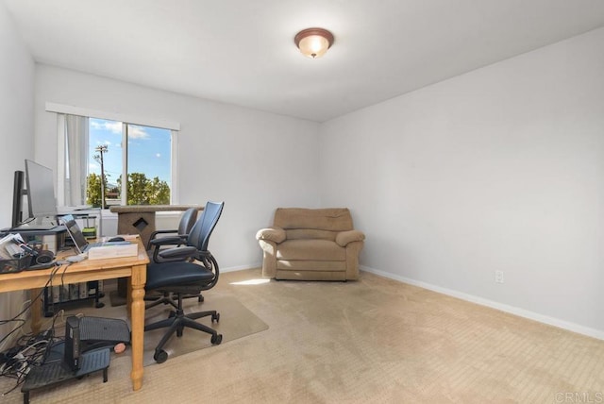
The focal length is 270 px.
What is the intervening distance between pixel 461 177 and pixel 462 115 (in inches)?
27.1

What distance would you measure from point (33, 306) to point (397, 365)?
276 centimetres

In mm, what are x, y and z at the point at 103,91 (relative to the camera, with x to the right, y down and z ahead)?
(-2279, -1272, 3115)

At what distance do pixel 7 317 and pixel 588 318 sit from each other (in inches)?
176

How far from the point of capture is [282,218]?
4.18 metres

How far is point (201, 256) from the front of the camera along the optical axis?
2.08 m

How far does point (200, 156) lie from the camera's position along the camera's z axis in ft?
12.3

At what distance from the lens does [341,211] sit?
4195 mm

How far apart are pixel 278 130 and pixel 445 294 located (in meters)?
3.33

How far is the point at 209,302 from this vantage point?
111 inches

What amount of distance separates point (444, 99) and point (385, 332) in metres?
2.64

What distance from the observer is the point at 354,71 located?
294 cm

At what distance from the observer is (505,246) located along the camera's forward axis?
8.84 feet

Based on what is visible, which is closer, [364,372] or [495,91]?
[364,372]

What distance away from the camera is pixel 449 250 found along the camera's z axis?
3125 mm

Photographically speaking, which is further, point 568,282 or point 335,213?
point 335,213

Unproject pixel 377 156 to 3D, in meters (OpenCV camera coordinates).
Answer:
(1.11, -0.67, 3.97)

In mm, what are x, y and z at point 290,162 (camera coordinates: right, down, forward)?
(-203, -673, 4664)

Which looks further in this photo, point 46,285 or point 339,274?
point 339,274

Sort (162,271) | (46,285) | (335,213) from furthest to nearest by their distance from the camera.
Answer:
(335,213) > (162,271) > (46,285)

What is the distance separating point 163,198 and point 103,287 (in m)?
1.21

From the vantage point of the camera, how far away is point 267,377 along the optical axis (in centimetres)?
167

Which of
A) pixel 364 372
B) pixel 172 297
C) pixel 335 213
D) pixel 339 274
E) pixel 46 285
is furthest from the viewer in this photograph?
pixel 335 213
